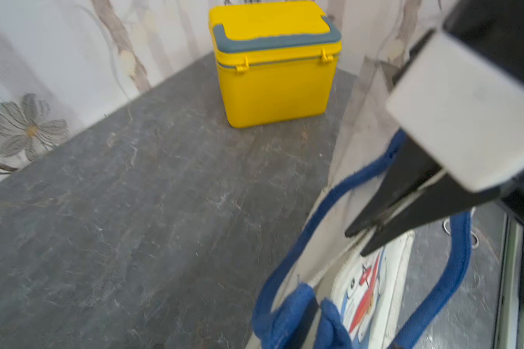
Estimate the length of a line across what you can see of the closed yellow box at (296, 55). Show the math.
Physical span ≈ 19.4 cm
Opposite edges: (216, 69), (342, 48)
Span in pixels = √((342 − 216)² + (69 − 48)²) = 128 px
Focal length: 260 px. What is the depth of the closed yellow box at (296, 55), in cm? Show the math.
Distance from the camera = focal length × physical span ÷ span in pixels = 260 × 19.4 ÷ 128 = 39.4 cm
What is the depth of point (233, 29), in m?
0.403
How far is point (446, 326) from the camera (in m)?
0.319
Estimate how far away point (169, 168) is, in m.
0.402
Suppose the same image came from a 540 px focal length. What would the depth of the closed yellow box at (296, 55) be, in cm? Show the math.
Distance from the camera = focal length × physical span ÷ span in pixels = 540 × 19.4 ÷ 128 = 81.8 cm
